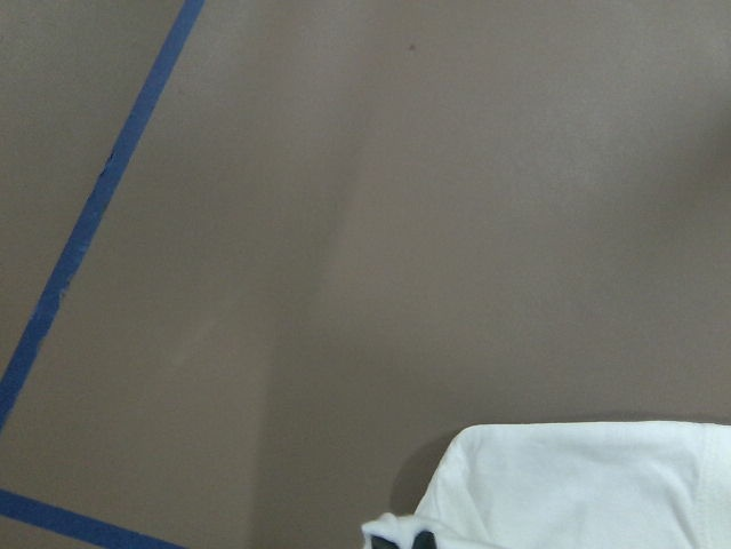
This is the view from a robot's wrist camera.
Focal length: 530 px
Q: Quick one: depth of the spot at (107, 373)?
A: It's about 24.4 cm away.
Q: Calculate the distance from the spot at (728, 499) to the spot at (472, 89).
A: Roughly 25.7 cm.
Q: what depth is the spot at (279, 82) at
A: The spot at (279, 82) sits about 28.5 cm away.
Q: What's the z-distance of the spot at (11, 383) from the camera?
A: Depth: 23.8 cm.
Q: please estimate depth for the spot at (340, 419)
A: 25.5 cm.
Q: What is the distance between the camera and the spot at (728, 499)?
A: Its depth is about 27.3 cm.
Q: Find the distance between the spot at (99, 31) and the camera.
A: Close to 27.7 cm.
